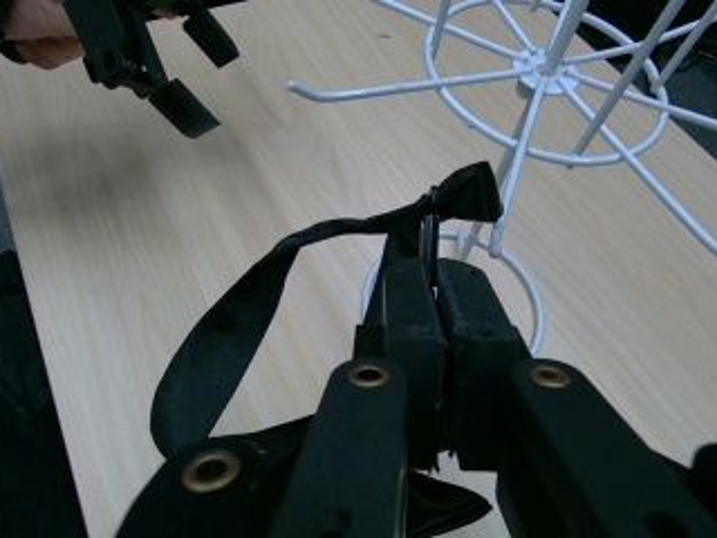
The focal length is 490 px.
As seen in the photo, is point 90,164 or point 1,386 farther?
point 90,164

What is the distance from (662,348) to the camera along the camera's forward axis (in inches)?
13.98

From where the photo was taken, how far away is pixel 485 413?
7.9 centimetres

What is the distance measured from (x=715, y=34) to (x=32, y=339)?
2089mm

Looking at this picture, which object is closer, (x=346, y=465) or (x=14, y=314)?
(x=346, y=465)

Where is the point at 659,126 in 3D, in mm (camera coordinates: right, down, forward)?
(117, -55, 181)

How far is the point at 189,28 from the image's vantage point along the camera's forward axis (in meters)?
0.36

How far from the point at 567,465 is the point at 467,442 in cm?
2.8

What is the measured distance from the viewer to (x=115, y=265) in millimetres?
364

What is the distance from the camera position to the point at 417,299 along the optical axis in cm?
9.1

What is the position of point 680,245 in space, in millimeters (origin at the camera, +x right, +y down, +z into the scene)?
(279, -20, 404)

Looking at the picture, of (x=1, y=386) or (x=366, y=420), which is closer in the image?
(x=366, y=420)

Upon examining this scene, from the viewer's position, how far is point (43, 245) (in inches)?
14.49

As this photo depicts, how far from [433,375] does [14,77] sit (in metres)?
0.53

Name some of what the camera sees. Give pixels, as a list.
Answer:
- black strap [238,326]

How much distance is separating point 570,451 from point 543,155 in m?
0.13

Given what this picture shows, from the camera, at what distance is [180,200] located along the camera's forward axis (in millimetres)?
397

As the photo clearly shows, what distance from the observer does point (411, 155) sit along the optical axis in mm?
438
